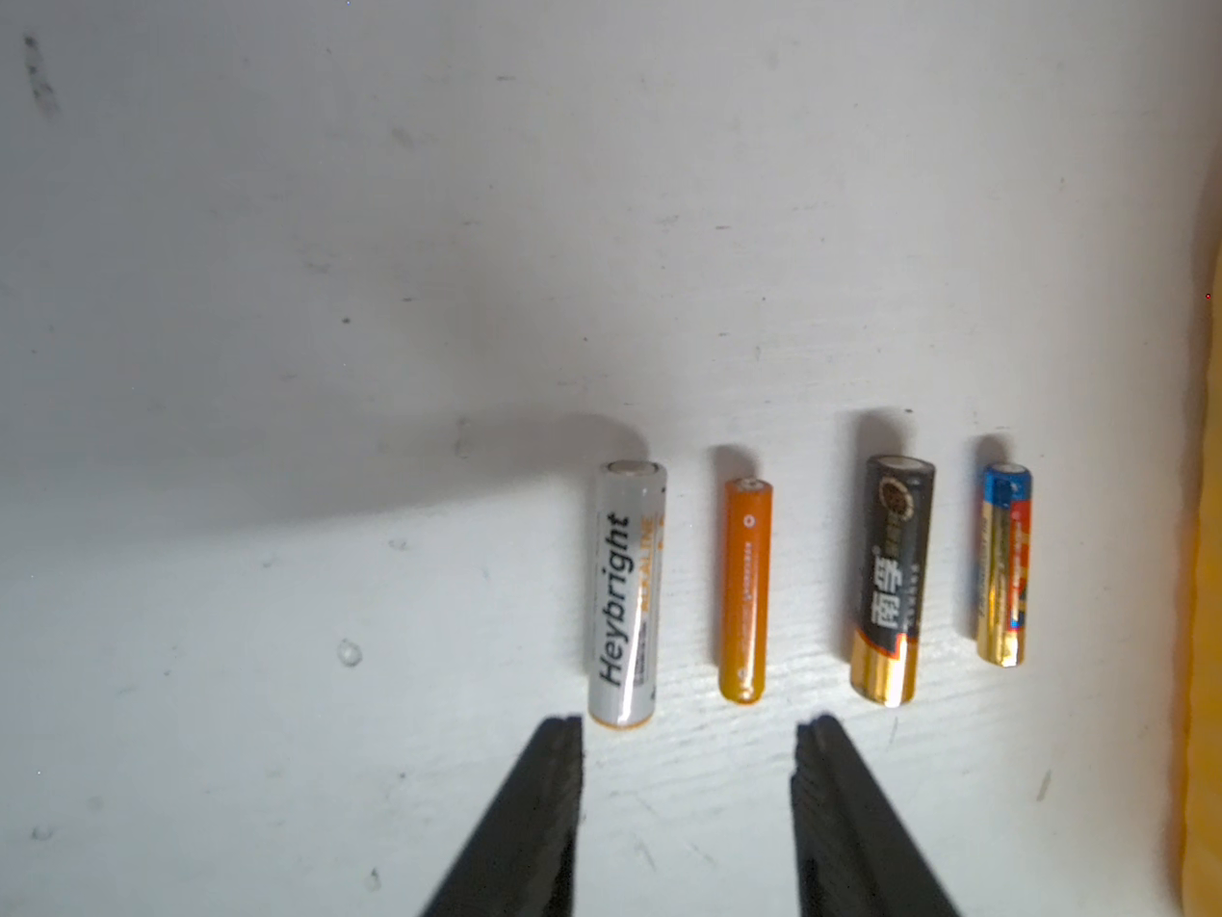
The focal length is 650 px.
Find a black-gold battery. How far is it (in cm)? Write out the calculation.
Position in the image: (897, 505)
Edges: (881, 704), (901, 456)
Size in pixels = sqrt((901 - 881)^2 + (704 - 456)^2) = 249 px
True size: about 5.0 cm
Depth = focal length * true size / size in pixels = 650 * 5.0 / 249 = 13.1 cm
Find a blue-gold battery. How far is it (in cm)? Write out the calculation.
Position in the image: (1006, 481)
Edges: (999, 665), (1007, 463)
Size in pixels = sqrt((1007 - 999)^2 + (665 - 463)^2) = 202 px
True size: about 4.4 cm
Depth = focal length * true size / size in pixels = 650 * 4.4 / 202 = 14.2 cm
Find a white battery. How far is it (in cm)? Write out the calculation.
Position in the image: (628, 553)
Edges: (619, 728), (633, 460)
Size in pixels = sqrt((633 - 619)^2 + (728 - 460)^2) = 268 px
True size: about 5.0 cm
Depth = focal length * true size / size in pixels = 650 * 5.0 / 268 = 12.1 cm
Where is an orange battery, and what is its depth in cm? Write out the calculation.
Position in the image: (749, 493)
Edges: (740, 703), (749, 479)
Size in pixels = sqrt((749 - 740)^2 + (703 - 479)^2) = 224 px
True size: about 4.5 cm
Depth = focal length * true size / size in pixels = 650 * 4.5 / 224 = 13.1 cm
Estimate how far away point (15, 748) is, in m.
0.12
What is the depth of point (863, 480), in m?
0.14
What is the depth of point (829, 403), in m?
0.14
